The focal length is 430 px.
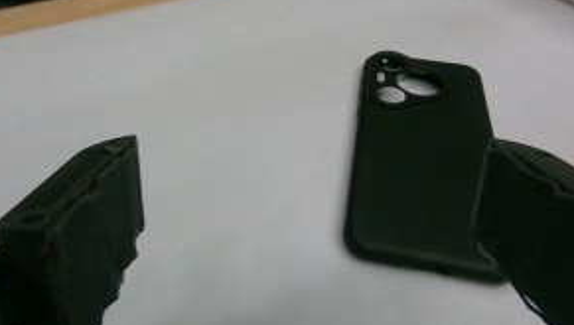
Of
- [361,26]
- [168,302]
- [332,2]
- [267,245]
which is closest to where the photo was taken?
[168,302]

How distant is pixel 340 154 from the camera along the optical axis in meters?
0.244

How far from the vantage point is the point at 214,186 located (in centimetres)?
22.4

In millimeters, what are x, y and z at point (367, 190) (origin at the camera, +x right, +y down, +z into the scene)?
(40, 13, 214)

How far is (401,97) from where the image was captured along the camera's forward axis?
27.2cm

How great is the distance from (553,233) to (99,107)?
0.253 meters

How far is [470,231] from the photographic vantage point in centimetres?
20.0

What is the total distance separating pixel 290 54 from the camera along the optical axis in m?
0.313

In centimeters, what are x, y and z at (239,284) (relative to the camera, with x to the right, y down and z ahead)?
(-2.1, 5.3, 18.6)

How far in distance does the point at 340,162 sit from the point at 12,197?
0.567 ft

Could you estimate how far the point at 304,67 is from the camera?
11.87 inches

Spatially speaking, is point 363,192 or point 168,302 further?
point 363,192

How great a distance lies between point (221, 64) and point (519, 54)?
0.732 feet

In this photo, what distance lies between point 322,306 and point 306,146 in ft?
0.313

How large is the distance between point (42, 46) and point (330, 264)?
0.268 m

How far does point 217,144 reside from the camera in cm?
24.5

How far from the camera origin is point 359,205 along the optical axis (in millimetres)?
207

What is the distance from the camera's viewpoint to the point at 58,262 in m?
0.064

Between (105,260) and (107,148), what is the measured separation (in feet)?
0.082

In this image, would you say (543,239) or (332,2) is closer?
(543,239)

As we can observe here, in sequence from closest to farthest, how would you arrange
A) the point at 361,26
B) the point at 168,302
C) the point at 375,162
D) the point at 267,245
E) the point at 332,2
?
1. the point at 168,302
2. the point at 267,245
3. the point at 375,162
4. the point at 361,26
5. the point at 332,2

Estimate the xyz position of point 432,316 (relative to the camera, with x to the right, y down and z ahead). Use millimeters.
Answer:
(60, 64, 181)

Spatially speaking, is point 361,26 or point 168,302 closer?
point 168,302
